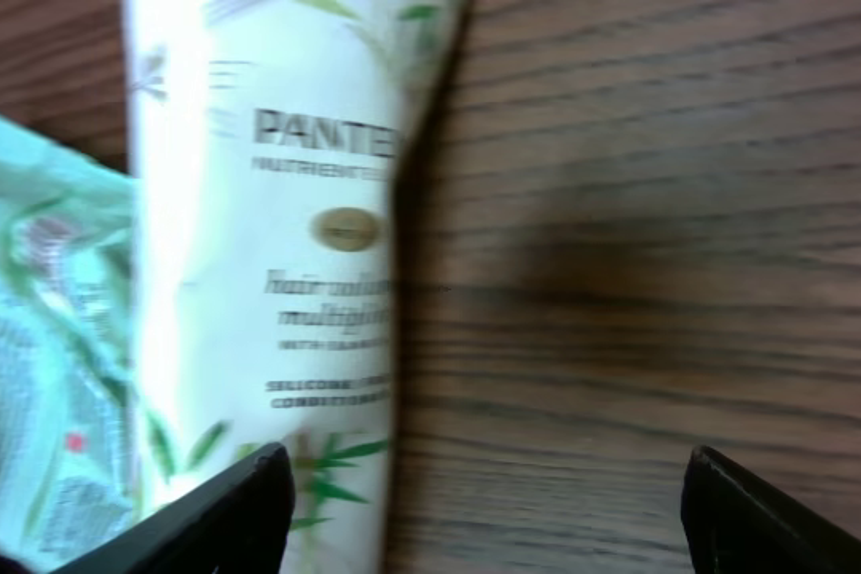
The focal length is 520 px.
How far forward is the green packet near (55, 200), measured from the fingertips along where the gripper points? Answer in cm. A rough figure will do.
5

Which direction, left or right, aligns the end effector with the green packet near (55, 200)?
left

